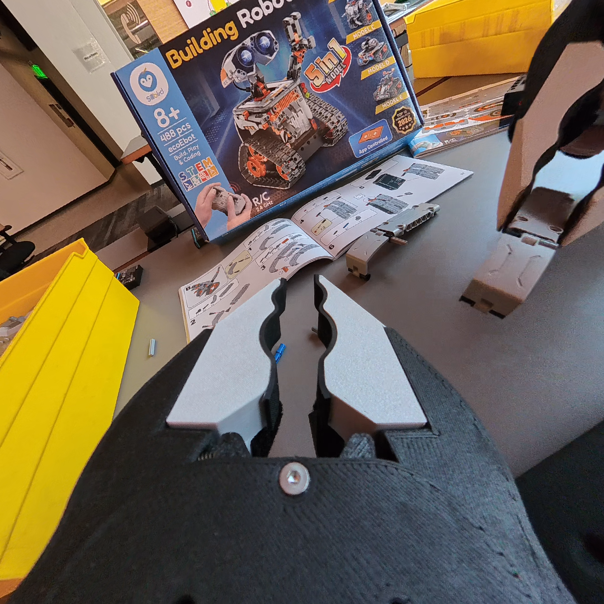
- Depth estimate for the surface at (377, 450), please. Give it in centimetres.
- Estimated at 6.4 centimetres.
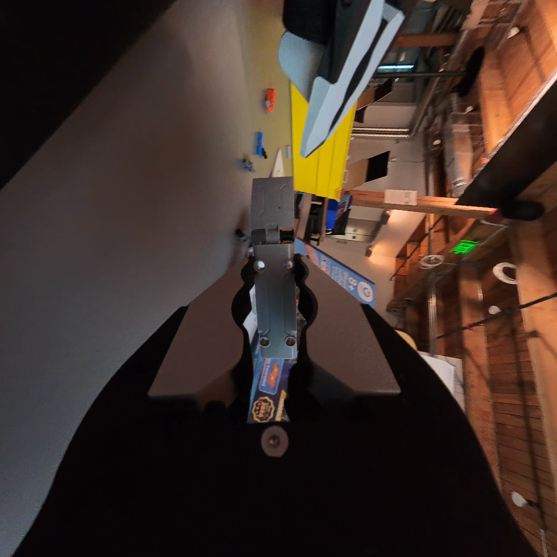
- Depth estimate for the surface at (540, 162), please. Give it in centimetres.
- Estimated at 251.6 centimetres.
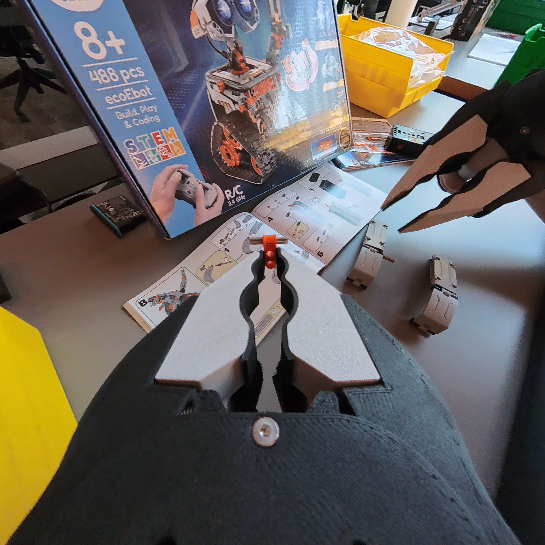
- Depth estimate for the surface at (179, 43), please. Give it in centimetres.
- Estimated at 20.2 centimetres.
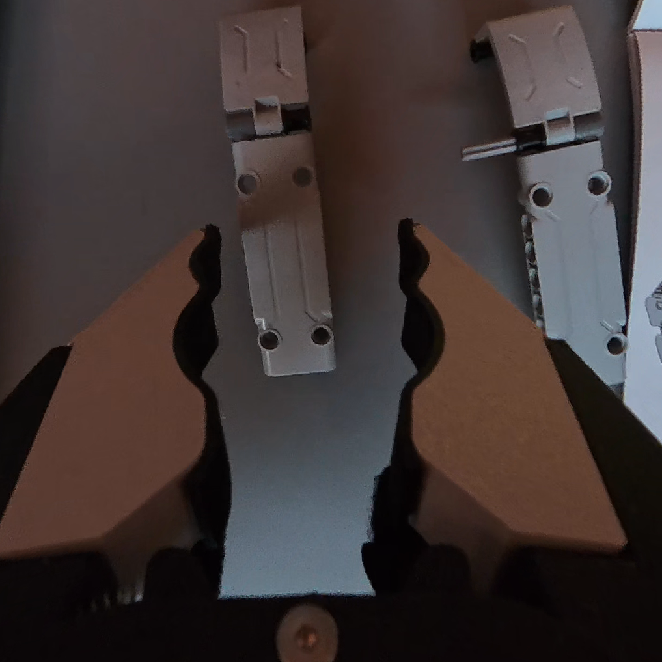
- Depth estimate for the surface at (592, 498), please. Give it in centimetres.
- Estimated at 7.1 centimetres.
